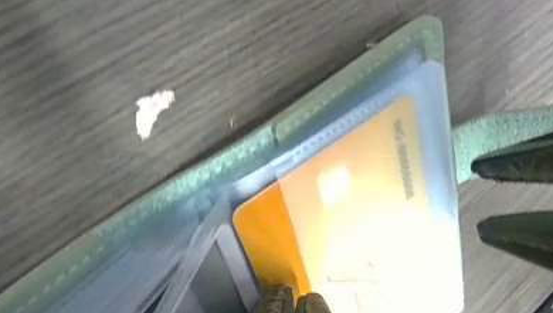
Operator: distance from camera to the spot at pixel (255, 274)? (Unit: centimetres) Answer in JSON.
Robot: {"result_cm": 14.0}
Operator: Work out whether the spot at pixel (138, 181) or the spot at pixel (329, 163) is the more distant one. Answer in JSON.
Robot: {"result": "spot at pixel (329, 163)"}
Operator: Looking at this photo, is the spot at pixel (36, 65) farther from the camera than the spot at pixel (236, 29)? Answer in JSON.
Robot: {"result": false}
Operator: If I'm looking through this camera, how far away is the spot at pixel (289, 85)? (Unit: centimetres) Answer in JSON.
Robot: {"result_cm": 14.2}
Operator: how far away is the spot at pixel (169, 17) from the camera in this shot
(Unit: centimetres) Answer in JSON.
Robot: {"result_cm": 11.8}
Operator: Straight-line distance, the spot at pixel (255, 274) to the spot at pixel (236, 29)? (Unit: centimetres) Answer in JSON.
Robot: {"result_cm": 5.4}
